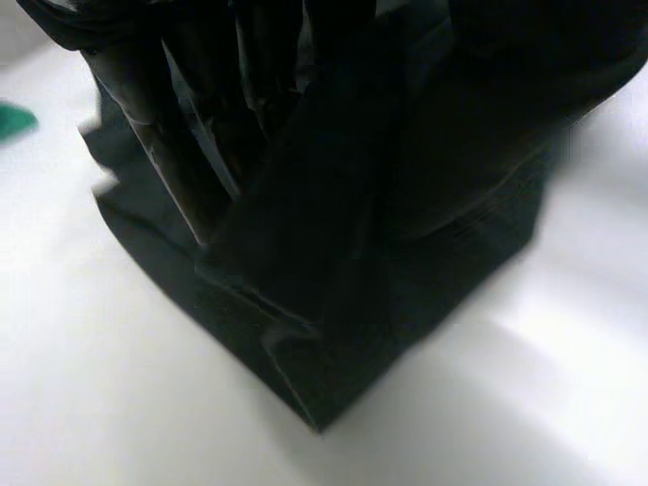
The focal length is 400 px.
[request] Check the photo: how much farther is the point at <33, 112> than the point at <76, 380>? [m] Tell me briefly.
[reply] By about 0.248 m.
